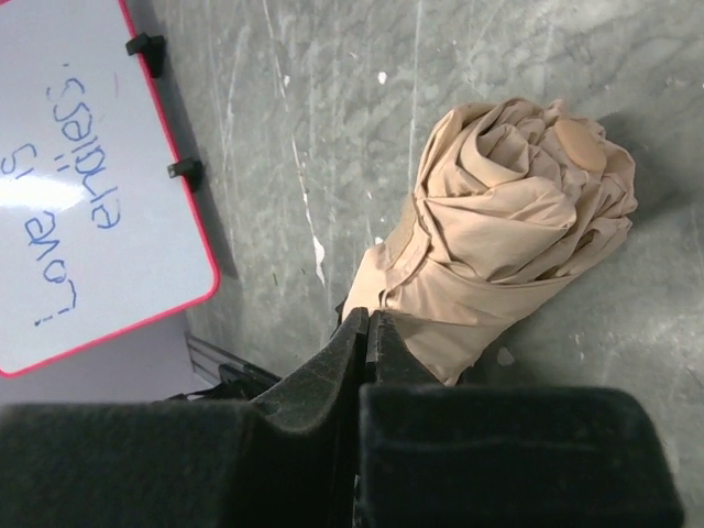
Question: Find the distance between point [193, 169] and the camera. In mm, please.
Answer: around 533 millimeters

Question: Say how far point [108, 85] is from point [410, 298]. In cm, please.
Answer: around 52.5 centimeters

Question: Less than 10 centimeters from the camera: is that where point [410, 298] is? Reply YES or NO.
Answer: NO

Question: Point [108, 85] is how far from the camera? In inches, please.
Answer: around 22.0 inches

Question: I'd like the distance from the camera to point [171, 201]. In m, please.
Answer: around 0.540 meters

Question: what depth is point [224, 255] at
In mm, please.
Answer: around 560 millimeters

